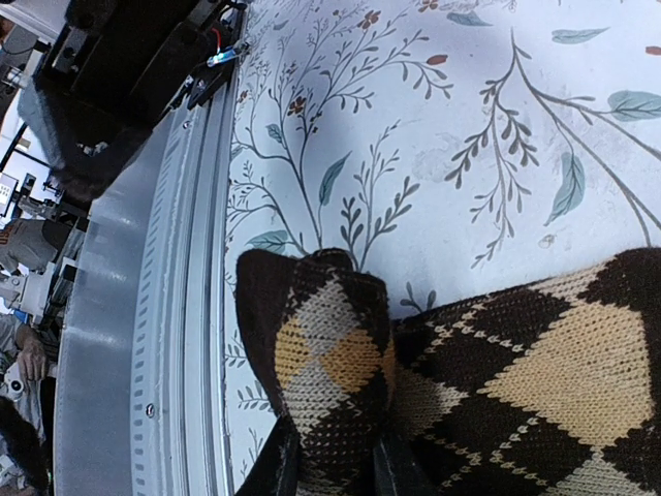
How far does the camera sit from the spot at pixel (x=590, y=199)? Answer: The spot at pixel (x=590, y=199) lies at roughly 8.7 cm from the camera.
Is the separation between the spot at pixel (x=496, y=333) and the camera under 20 cm? Answer: yes
How much distance lies between the spot at pixel (x=549, y=330) and the spot at pixel (x=433, y=187), point to point? Answer: A straight line from the spot at pixel (x=549, y=330) to the spot at pixel (x=433, y=187) would be 7.1 cm long.
